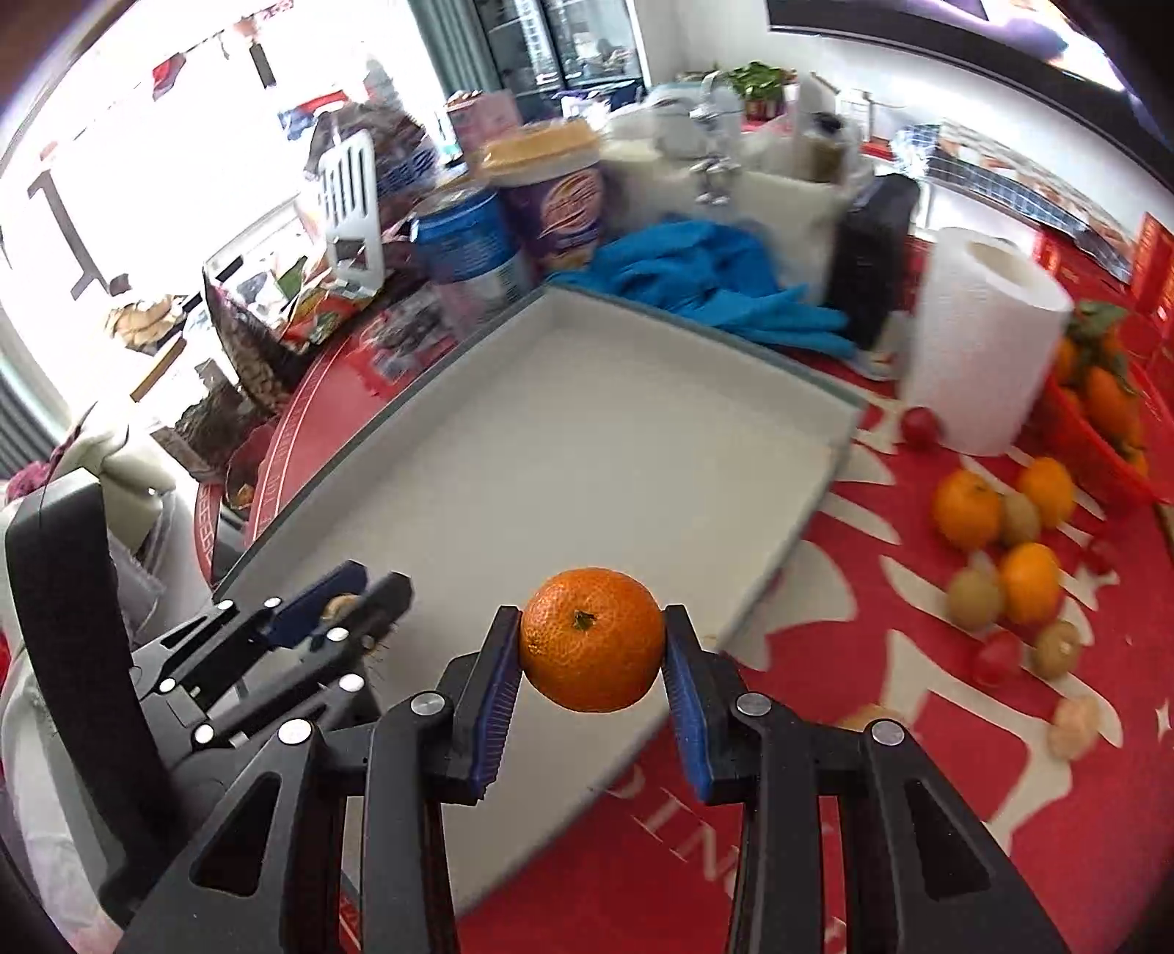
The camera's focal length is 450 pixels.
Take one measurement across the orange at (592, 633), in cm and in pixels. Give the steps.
Physical span ≈ 3.5 cm
Endpoints: (587, 711), (598, 568)
Span in the image = √((598 - 587)² + (711 - 568)²) = 143 px
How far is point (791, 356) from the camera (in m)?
0.210
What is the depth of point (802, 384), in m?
0.164
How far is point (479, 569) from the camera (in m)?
0.173
